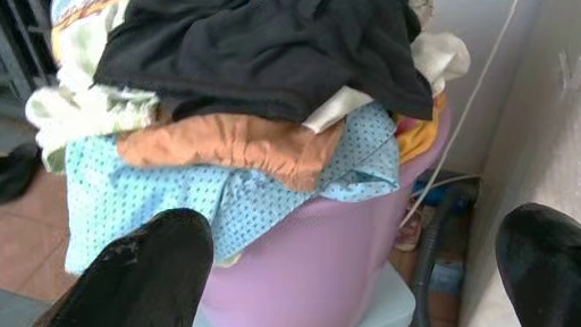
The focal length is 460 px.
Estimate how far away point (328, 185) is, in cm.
31.4
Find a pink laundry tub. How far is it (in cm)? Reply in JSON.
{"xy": [295, 294], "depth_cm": 46.7}
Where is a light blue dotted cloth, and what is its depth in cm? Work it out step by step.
Location: (114, 196)
Opposite edges: (69, 209), (398, 169)
Size in pixels = √((398 - 69)² + (209 - 169)²) = 331 px
Real size ≈ 24.3 cm
Depth = focal length × real size / size in pixels = 460 × 24.3 / 331 = 33.8 cm
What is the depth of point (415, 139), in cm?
36.0
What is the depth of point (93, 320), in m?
0.061
